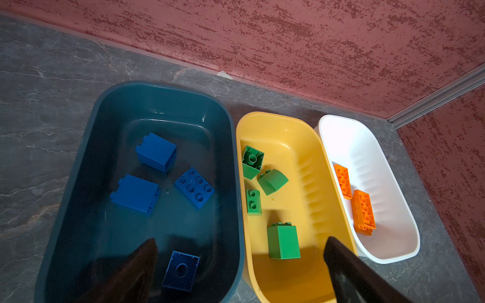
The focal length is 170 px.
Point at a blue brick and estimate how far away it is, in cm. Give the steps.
Position in the image: (191, 183)
Edge pixels: (182, 174), (207, 200)
Apparent size = √((207 - 182)² + (200 - 174)²) = 36 px
True size ≈ 4.7 cm
Depth = focal length × true size / apparent size = 170 × 4.7 / 36 = 22.2 cm
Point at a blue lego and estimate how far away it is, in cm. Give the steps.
Position in the image: (157, 150)
Edge pixels: (149, 165), (162, 138)
Apparent size = √((162 - 149)² + (165 - 138)²) = 30 px
True size ≈ 3.9 cm
Depth = focal length × true size / apparent size = 170 × 3.9 / 30 = 22.1 cm
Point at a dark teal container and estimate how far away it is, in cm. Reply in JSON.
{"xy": [98, 231], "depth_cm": 19.0}
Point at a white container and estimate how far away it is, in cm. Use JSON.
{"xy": [352, 147], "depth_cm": 40.6}
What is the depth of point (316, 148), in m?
0.31
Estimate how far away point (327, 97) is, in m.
0.50
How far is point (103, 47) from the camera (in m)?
0.30
